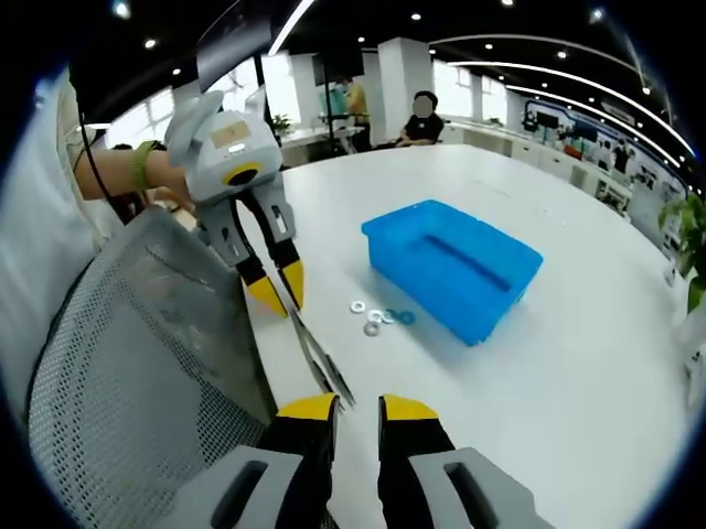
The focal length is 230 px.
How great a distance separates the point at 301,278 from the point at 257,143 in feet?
0.418

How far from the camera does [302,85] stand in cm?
288.0

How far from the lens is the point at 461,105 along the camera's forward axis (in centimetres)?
378.4

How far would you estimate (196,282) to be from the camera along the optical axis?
224mm

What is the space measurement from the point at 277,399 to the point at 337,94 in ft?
6.484

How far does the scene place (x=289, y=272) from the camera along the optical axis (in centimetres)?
20.7

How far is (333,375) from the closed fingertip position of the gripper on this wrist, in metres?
0.057

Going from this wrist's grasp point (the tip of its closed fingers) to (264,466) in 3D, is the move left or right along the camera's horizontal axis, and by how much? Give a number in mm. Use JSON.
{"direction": "left", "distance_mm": 29}

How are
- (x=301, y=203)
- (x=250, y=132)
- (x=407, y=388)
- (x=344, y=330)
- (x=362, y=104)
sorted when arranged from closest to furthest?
1. (x=250, y=132)
2. (x=407, y=388)
3. (x=344, y=330)
4. (x=301, y=203)
5. (x=362, y=104)

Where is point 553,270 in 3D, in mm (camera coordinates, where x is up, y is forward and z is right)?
(16, 239, 275)

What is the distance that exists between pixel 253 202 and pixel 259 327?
121 millimetres

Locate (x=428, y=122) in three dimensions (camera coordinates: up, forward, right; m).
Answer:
(1.417, 1.650, 0.645)

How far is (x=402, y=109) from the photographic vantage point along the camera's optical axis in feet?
9.407

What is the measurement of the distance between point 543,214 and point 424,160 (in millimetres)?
435

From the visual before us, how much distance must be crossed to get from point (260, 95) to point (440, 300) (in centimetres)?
92.8

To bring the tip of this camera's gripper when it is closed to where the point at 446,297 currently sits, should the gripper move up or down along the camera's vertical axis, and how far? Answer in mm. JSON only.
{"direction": "up", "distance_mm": 49}

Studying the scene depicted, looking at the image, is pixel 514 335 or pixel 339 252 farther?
pixel 339 252

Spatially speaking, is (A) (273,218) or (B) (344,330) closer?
(A) (273,218)

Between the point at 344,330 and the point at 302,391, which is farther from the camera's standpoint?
the point at 344,330

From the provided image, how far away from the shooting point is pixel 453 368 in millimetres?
169

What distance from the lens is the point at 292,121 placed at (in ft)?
10.608

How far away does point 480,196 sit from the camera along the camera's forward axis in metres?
0.422

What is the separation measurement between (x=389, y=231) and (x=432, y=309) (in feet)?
0.356

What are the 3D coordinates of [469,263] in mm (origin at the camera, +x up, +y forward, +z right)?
(21, 256, 136)

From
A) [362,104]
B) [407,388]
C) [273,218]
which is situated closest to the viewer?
[407,388]

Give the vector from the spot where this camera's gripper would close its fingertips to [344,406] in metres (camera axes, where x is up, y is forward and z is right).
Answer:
(-0.031, 0.030, -0.012)

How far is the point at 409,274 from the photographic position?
0.212 metres
